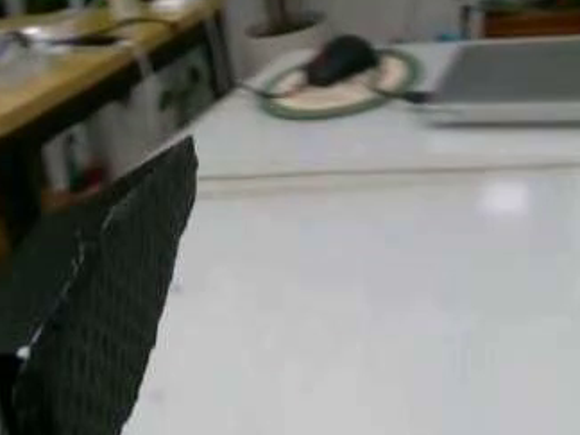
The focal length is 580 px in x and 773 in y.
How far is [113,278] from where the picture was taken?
93mm

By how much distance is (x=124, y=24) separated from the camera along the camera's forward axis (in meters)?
1.427

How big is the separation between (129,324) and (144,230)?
0.039 ft

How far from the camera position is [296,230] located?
1.589 feet

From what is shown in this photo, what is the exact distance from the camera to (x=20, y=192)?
3.605 feet

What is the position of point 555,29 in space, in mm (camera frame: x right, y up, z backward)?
(897, 474, -1824)

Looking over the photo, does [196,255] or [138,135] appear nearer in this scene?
[196,255]

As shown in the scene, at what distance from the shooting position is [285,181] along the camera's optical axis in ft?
1.826

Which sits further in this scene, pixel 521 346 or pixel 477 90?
pixel 477 90

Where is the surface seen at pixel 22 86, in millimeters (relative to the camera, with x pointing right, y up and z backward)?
(-505, 191, -1186)

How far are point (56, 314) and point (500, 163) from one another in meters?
0.467

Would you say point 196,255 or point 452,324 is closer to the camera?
point 452,324

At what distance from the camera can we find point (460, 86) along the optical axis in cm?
59.3

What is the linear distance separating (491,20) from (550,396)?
72.01 inches

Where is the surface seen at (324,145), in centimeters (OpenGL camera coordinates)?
(3.8, 5.6, -60.3)

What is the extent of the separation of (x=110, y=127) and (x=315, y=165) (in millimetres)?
2164

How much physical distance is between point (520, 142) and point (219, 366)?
1.031ft

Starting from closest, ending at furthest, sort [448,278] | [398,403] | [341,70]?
[398,403] → [448,278] → [341,70]

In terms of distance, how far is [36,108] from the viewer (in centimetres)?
110.4

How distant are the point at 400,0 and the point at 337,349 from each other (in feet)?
7.212

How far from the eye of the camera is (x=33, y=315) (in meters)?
0.080

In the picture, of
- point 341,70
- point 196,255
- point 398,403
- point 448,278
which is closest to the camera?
point 398,403

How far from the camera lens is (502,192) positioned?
45.7 cm
